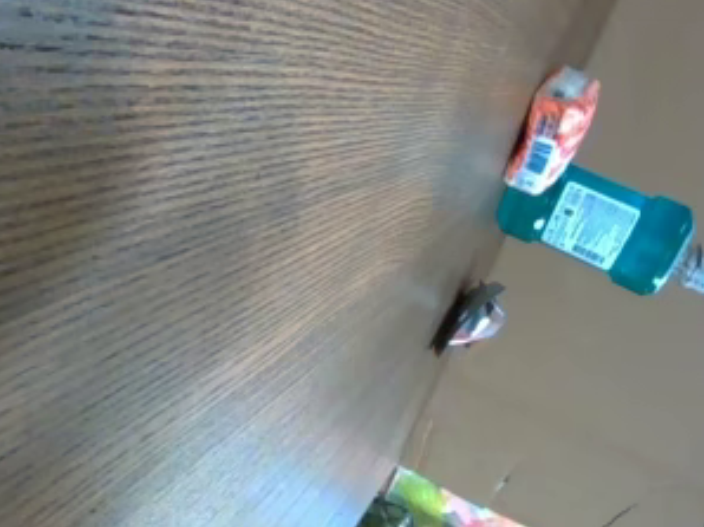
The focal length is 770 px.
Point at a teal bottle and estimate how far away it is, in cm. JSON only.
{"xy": [620, 230], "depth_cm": 54.1}
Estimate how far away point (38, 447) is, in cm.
11.8
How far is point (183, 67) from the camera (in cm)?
10.7
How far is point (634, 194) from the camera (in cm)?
54.0
